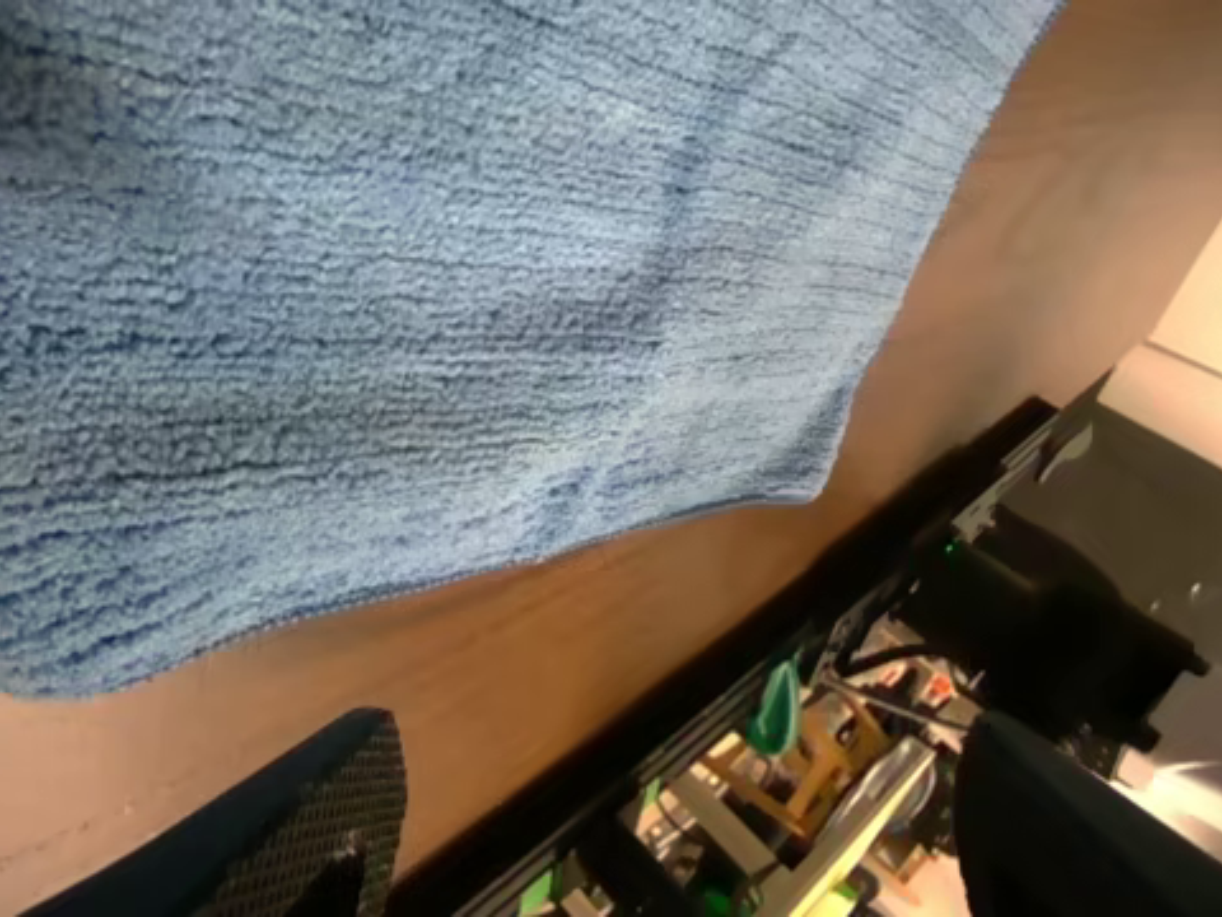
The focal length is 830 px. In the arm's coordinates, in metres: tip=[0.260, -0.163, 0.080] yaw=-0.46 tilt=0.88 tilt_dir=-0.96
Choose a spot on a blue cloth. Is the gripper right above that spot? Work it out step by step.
Blue cloth: pixel (372, 296)
Spot straight below the gripper: (266, 375)
Gap right in the image ≈ 0.023 m
Gap up in the image ≈ 0.003 m
Image right, in the arm's axes = (cos(yaw), sin(yaw)) = (cos(-0.46), sin(-0.46)) = (0.896, -0.444)
Image up, in the arm's axes = (-sin(yaw), cos(yaw)) = (0.444, 0.896)
Move = gap right × image right + gap up × image up = 0.023 × (0.896, -0.444) + 0.003 × (0.444, 0.896) = (0.022, -0.008) m
Target = tip + move = (0.260, -0.163) + (0.022, -0.008) = (0.282, -0.171) m
Distance to move = √(0.022² + (-0.008)²) = 0.023 m
Lined up (within 0.02 m)? 0.023 ≥ 0.02, so no
